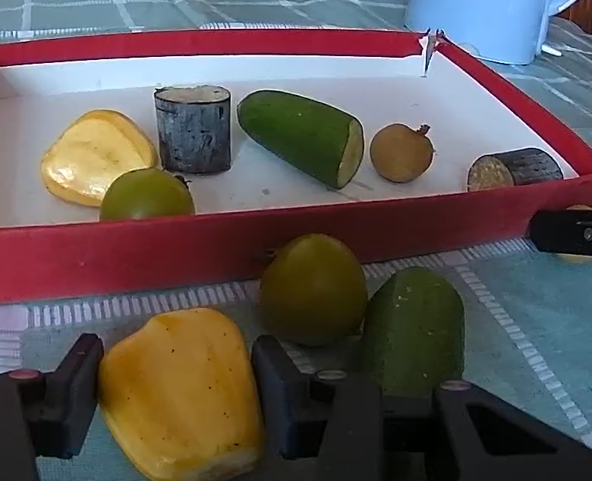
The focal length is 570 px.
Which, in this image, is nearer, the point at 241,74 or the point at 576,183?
the point at 576,183

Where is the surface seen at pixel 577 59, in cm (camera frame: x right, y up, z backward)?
(36.2, 21.3, -62.1)

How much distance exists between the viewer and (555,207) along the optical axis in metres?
0.257

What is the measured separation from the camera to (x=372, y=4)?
63.0cm

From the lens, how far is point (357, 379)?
0.343ft

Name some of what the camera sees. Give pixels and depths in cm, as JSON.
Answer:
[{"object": "dark chunk", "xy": [514, 170], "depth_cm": 24.9}, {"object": "red tray", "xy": [108, 253], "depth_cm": 17.8}, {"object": "brown round fruit", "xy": [402, 152], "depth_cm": 27.7}, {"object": "green round fruit", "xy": [146, 196], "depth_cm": 18.9}, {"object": "dark cylinder", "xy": [193, 128], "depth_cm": 24.7}]

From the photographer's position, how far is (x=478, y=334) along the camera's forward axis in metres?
0.211

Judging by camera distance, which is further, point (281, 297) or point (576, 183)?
point (576, 183)

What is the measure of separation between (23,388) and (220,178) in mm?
179

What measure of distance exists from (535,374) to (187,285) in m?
0.136

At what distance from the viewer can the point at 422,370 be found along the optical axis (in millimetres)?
152

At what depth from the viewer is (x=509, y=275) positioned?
0.243 m

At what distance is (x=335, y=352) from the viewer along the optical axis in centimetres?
18.9

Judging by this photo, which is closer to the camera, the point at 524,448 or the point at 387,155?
the point at 524,448

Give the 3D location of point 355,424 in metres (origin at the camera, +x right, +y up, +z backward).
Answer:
(0.010, -0.029, -0.088)

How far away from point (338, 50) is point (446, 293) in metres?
0.250

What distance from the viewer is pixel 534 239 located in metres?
0.247

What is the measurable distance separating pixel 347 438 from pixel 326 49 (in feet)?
1.093
